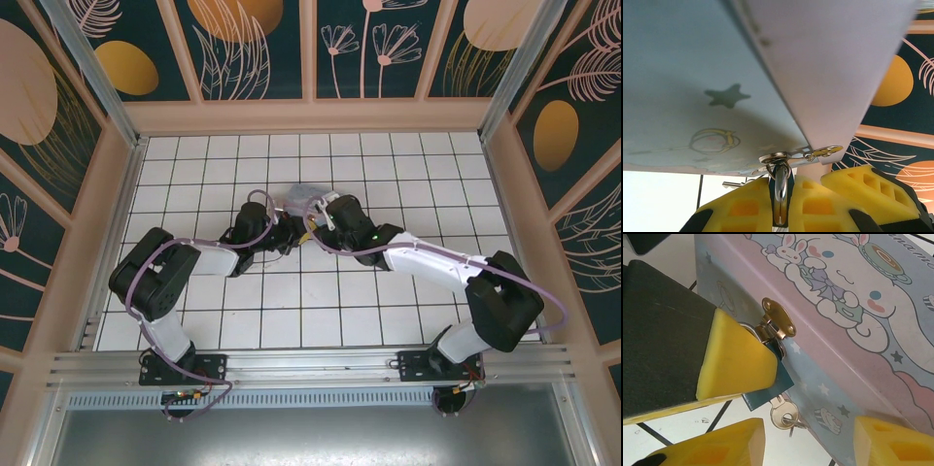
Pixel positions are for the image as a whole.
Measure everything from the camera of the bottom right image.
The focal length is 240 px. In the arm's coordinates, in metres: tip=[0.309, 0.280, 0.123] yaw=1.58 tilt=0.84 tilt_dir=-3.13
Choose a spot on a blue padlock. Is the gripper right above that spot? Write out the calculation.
Blue padlock: at (769, 390)
Where the gripper would land: (809, 432)
Offset right in the picture ≈ -0.019 m
Offset up in the picture ≈ 0.018 m
Picture right, in the arm's axes = (cos(yaw), sin(yaw)) = (cos(1.58), sin(1.58)) = (-0.009, 1.000)
Picture up, in the arm's axes = (-sin(yaw), cos(yaw)) = (-1.000, -0.009)
Move = offset right × picture right + offset up × picture up = -0.019 × (-0.009, 1.000) + 0.018 × (-1.000, -0.009) = (-0.018, -0.019) m
Goal = tip + move = (0.309, 0.280) + (-0.018, -0.019) = (0.291, 0.261) m
Distance to move = √((-0.018)² + (-0.019)²) = 0.026 m
Lined up (within 0.02 m)? 0.026 ≥ 0.02, so no
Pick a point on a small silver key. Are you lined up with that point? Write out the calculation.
Small silver key: at (783, 413)
Where the gripper would land: (809, 432)
Offset right in the picture ≈ -0.013 m
Offset up in the picture ≈ 0.008 m
Picture right, in the arm's axes = (cos(yaw), sin(yaw)) = (cos(1.58), sin(1.58)) = (-0.009, 1.000)
Picture up, in the arm's axes = (-sin(yaw), cos(yaw)) = (-1.000, -0.009)
Move = offset right × picture right + offset up × picture up = -0.013 × (-0.009, 1.000) + 0.008 × (-1.000, -0.009) = (-0.008, -0.013) m
Goal = tip + move = (0.309, 0.280) + (-0.008, -0.013) = (0.301, 0.267) m
Distance to move = √((-0.008)² + (-0.013)²) = 0.015 m
Lined up (within 0.02 m)? 0.015 < 0.02, so yes
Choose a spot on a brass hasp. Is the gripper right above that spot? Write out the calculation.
Brass hasp: at (774, 318)
Where the gripper would land: (809, 432)
Offset right in the picture ≈ -0.016 m
Offset up in the picture ≈ 0.049 m
Picture right, in the arm's axes = (cos(yaw), sin(yaw)) = (cos(1.58), sin(1.58)) = (-0.009, 1.000)
Picture up, in the arm's axes = (-sin(yaw), cos(yaw)) = (-1.000, -0.009)
Move = offset right × picture right + offset up × picture up = -0.016 × (-0.009, 1.000) + 0.049 × (-1.000, -0.009) = (-0.049, -0.016) m
Goal = tip + move = (0.309, 0.280) + (-0.049, -0.016) = (0.260, 0.264) m
Distance to move = √((-0.049)² + (-0.016)²) = 0.052 m
Lined up (within 0.02 m)? 0.052 ≥ 0.02, so no
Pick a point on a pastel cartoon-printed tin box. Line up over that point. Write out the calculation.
Pastel cartoon-printed tin box: at (864, 309)
Where the gripper would land: (809, 432)
Offset right in the picture ≈ 0.026 m
Offset up in the picture ≈ 0.052 m
Picture right, in the arm's axes = (cos(yaw), sin(yaw)) = (cos(1.58), sin(1.58)) = (-0.009, 1.000)
Picture up, in the arm's axes = (-sin(yaw), cos(yaw)) = (-1.000, -0.009)
Move = offset right × picture right + offset up × picture up = 0.026 × (-0.009, 1.000) + 0.052 × (-1.000, -0.009) = (-0.052, 0.026) m
Goal = tip + move = (0.309, 0.280) + (-0.052, 0.026) = (0.257, 0.306) m
Distance to move = √((-0.052)² + 0.026²) = 0.058 m
Lined up to begin with (within 0.02 m)? 0.058 ≥ 0.02, so no
